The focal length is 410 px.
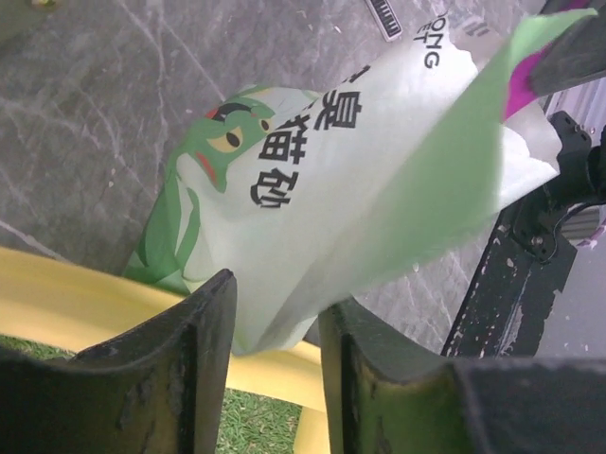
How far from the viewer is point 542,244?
499 millimetres

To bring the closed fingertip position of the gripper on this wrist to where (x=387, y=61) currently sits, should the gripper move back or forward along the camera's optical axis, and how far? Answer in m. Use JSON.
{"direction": "forward", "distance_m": 0.057}

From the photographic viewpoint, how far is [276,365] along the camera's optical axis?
9.85 inches

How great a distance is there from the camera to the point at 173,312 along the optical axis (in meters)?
0.100

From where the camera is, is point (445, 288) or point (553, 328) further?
point (553, 328)

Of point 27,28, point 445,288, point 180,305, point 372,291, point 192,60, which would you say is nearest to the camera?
point 180,305

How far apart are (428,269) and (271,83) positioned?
0.829ft

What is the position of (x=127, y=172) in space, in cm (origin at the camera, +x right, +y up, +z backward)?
(-14.7, 4.5, -33.7)

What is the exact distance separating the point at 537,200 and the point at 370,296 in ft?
0.852

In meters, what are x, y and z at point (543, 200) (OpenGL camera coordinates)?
(0.297, 0.033, -0.507)

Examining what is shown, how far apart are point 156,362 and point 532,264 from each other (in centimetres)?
52.6

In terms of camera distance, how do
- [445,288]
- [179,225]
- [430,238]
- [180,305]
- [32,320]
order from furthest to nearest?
[445,288] > [179,225] > [32,320] > [430,238] > [180,305]

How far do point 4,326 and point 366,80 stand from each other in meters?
0.205

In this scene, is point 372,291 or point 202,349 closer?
point 202,349

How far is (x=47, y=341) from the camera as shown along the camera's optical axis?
0.180 meters

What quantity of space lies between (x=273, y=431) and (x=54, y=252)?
22.1 centimetres

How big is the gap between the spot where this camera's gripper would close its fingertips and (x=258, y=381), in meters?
0.114

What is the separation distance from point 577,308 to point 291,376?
44.3 cm

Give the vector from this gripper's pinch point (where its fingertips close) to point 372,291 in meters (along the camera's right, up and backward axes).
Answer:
(0.079, -0.047, -0.265)

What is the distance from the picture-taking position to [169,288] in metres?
0.267

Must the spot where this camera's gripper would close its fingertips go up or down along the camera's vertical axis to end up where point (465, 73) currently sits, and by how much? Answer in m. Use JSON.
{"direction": "up", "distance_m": 0.089}

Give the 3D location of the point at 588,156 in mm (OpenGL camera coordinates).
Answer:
(322, 80, -465)

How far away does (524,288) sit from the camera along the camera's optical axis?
0.487 metres

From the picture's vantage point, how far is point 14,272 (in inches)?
8.76

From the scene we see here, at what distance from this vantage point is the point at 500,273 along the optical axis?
47.8cm

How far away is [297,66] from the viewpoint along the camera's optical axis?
1.348ft

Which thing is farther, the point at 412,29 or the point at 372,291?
the point at 412,29
